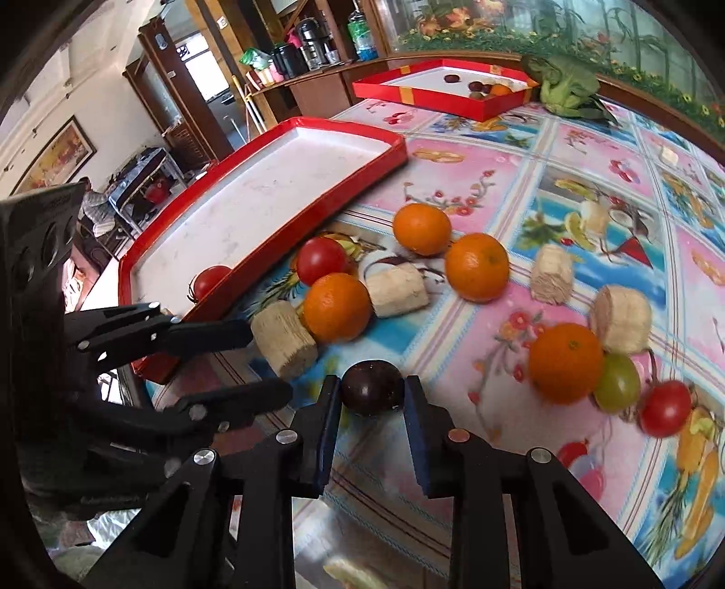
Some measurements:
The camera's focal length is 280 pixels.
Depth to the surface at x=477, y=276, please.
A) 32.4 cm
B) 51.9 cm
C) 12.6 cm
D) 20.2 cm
C) 12.6 cm
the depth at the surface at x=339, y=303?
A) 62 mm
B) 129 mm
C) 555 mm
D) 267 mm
B) 129 mm
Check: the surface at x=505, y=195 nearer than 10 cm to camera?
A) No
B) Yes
A) No
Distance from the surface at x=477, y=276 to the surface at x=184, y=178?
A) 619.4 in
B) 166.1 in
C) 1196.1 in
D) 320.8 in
B) 166.1 in
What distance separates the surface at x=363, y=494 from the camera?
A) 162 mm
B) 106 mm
B) 106 mm
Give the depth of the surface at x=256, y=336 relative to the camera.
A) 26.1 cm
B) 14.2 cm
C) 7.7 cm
B) 14.2 cm
